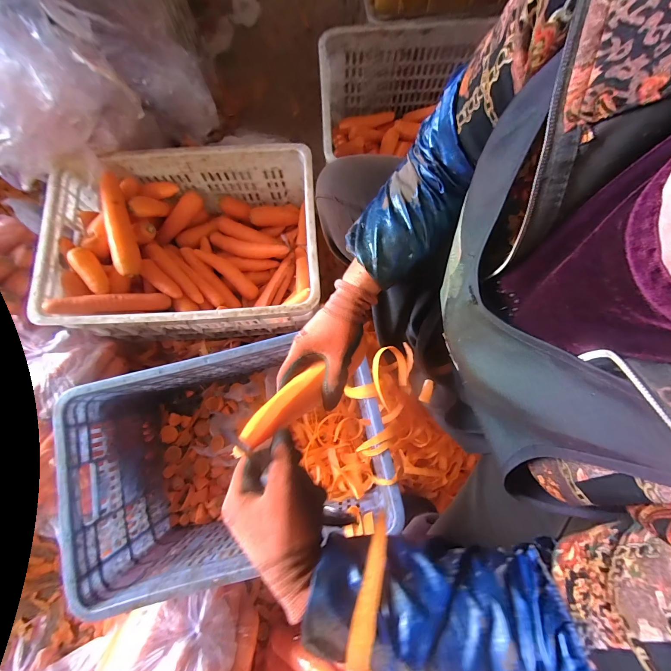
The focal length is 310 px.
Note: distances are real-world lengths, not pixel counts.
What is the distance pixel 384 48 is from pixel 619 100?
85.5 centimetres

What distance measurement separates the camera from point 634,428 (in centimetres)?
16.5

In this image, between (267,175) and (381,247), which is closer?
(381,247)

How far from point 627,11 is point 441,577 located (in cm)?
34.7

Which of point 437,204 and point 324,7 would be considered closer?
point 437,204

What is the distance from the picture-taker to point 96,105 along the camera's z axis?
59.9 centimetres

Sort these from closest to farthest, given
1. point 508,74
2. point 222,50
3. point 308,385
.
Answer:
point 508,74 < point 308,385 < point 222,50

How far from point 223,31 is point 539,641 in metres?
1.630

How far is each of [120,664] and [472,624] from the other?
612 millimetres

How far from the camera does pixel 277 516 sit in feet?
0.815

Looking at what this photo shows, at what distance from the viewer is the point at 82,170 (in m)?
0.672

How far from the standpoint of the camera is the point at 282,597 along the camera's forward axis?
0.239 m

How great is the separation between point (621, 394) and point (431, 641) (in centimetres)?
21.0

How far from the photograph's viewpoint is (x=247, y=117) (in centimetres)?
99.6

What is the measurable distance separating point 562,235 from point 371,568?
10.79 inches

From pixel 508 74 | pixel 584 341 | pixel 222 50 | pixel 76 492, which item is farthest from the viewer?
pixel 222 50

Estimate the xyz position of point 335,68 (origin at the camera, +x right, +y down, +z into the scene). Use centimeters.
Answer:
(-0.1, -68.9, 79.5)

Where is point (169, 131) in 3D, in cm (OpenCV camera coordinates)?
(-49.9, -61.4, 92.7)

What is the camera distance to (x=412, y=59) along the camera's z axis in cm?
77.8

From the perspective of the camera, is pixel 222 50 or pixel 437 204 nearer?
pixel 437 204

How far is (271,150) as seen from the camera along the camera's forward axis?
65.6 centimetres

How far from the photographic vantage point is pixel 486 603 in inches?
8.91

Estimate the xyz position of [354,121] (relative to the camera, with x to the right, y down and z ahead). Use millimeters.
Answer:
(56, -624, 899)
